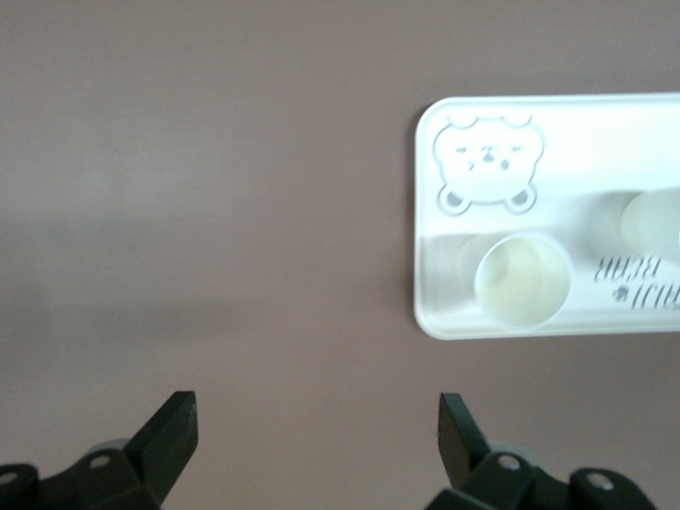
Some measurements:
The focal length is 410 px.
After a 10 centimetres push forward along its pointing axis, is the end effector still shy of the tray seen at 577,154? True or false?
true
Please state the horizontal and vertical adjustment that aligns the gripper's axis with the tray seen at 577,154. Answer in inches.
right: 8.9 / up: 5.5
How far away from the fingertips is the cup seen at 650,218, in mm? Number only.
357
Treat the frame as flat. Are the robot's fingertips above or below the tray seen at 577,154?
below
